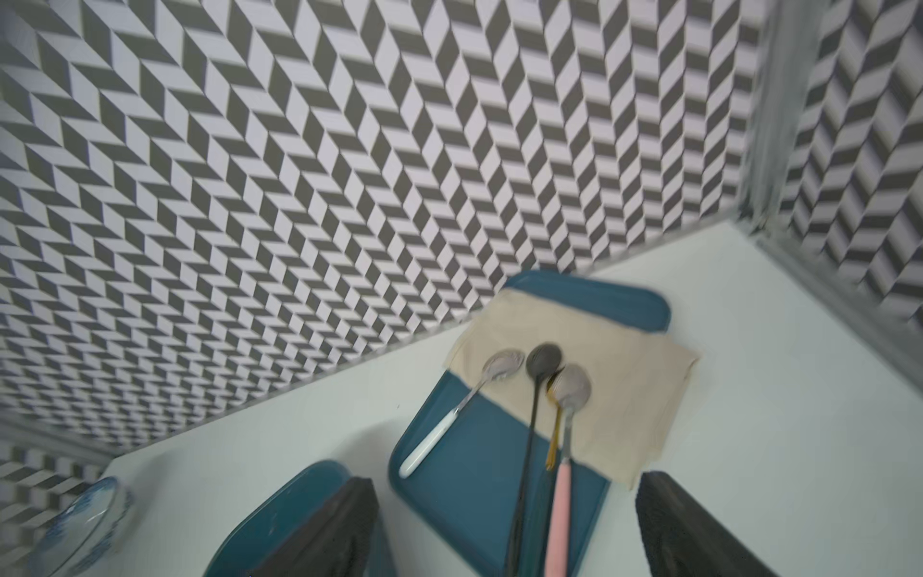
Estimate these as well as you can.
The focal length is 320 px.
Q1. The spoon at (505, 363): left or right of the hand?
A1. Going by the photo, right.

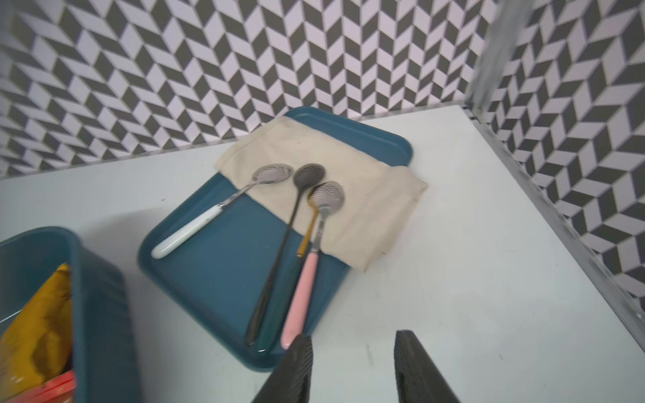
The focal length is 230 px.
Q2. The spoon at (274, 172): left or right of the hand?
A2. Going by the photo, left.

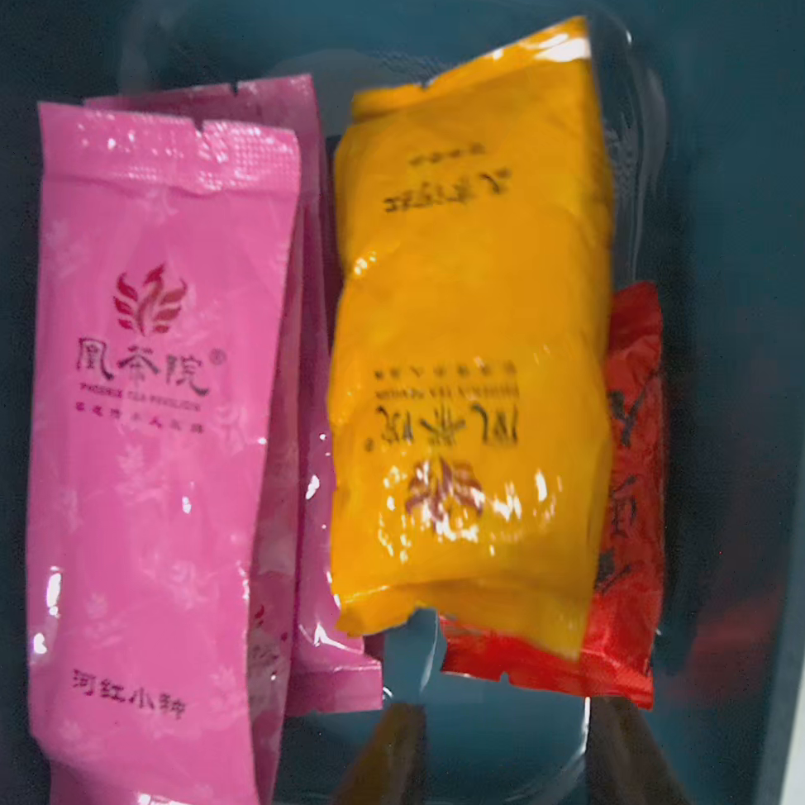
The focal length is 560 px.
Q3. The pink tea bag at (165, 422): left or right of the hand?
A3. Going by the photo, left.

